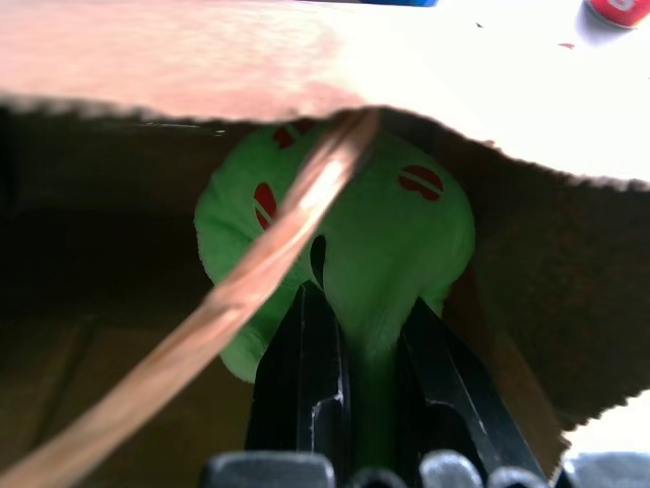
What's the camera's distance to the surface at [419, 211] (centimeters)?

roughly 7.8 cm

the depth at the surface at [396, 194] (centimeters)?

roughly 7.8 cm

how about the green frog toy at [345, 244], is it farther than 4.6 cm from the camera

yes

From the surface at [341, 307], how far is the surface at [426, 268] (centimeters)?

roughly 1.8 cm

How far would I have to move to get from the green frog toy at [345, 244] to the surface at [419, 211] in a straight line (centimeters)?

roughly 1.6 cm

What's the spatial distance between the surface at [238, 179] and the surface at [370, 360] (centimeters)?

roughly 5.4 cm

